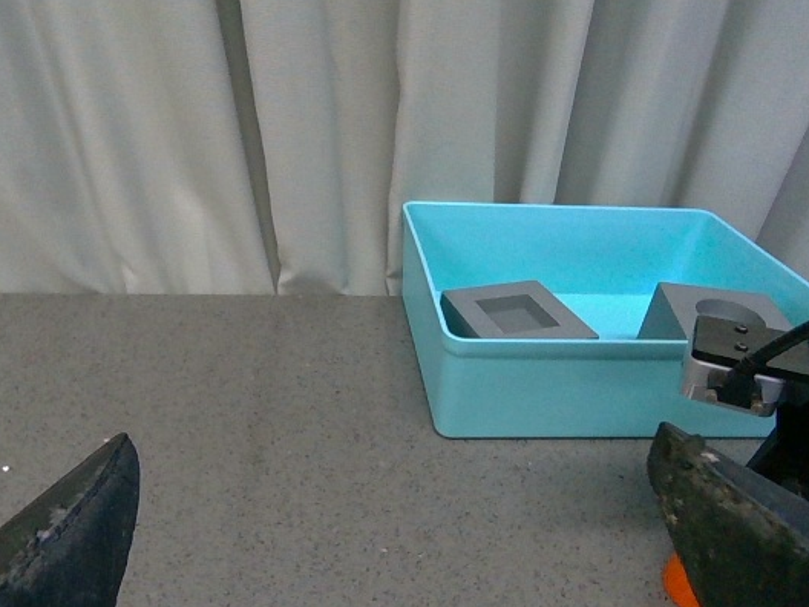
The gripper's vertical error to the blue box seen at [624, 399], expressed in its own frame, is 20.4 centimeters down.
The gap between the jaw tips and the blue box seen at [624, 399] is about 41.6 centimeters.
